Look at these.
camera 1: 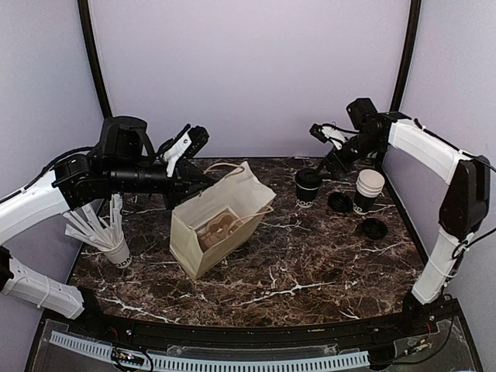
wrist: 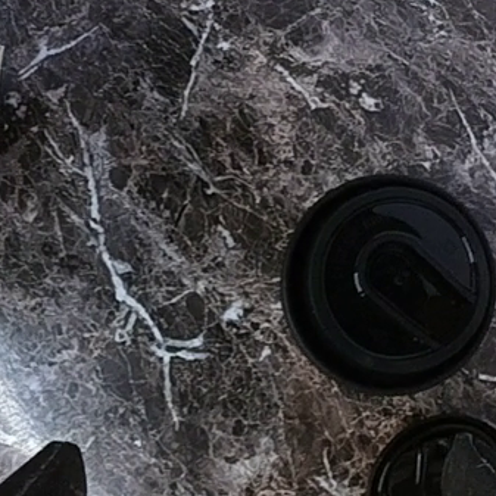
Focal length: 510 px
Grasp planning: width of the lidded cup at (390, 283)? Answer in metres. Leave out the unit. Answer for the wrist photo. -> 0.082
